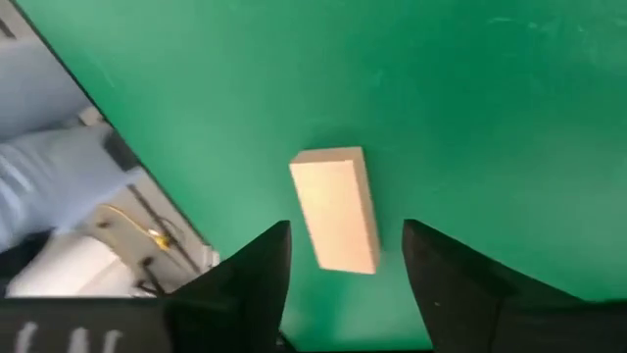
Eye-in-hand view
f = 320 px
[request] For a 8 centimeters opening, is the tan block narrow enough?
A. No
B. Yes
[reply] B
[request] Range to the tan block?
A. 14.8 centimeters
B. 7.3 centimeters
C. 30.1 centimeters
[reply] A
